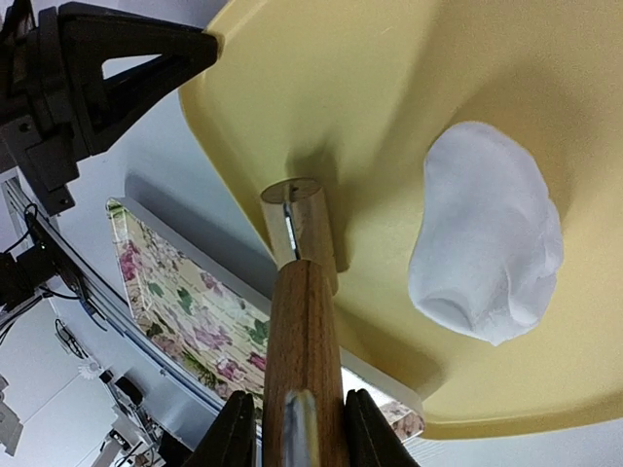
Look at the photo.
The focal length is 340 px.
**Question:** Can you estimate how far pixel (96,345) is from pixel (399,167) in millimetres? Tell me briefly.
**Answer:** The real-world distance between pixel (399,167) and pixel (96,345) is approximately 753 millimetres.

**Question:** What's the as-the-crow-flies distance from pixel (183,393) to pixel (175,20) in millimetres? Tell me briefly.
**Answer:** A string stretched from pixel (183,393) to pixel (175,20) would measure 472 millimetres.

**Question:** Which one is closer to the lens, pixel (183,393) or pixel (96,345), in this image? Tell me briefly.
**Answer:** Of pixel (183,393) and pixel (96,345), the lower depth value goes to pixel (183,393).

